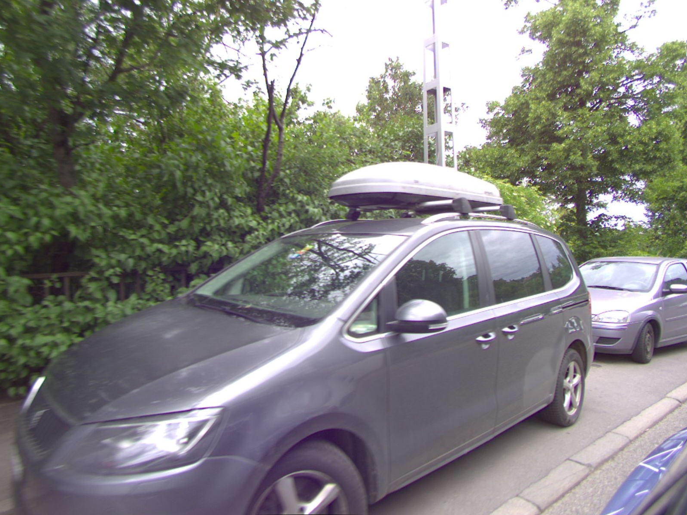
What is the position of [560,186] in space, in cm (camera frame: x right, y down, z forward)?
(699, -224, 1438)

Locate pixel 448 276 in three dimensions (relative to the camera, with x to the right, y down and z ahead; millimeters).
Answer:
(690, 118, 2891)

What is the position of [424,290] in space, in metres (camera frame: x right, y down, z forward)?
(0.78, 0.31, 4.20)

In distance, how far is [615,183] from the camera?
16894mm

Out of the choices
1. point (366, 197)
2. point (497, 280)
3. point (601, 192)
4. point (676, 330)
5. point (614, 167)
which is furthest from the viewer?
point (601, 192)

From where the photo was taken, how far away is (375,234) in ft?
9.21

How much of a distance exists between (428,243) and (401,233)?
1.36 feet

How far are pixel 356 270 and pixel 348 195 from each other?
111 centimetres

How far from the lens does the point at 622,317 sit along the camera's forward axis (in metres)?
6.06

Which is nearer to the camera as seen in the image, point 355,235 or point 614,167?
point 355,235

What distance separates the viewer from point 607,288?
6.62m

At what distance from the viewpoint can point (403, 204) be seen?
11.5 feet

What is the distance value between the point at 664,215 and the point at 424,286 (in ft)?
126

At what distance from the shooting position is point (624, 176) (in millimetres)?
16588

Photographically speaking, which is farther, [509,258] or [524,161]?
[524,161]

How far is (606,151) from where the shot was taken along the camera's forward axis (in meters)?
14.7

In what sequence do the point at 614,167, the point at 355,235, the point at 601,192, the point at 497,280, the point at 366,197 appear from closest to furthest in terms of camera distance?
the point at 355,235, the point at 497,280, the point at 366,197, the point at 614,167, the point at 601,192

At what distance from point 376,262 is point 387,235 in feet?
2.68

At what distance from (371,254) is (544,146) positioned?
15.2 m

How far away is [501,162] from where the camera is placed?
53.0 ft

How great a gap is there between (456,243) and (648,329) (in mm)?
4557

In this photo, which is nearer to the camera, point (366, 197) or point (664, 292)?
point (366, 197)

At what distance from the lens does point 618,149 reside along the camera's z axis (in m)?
13.9
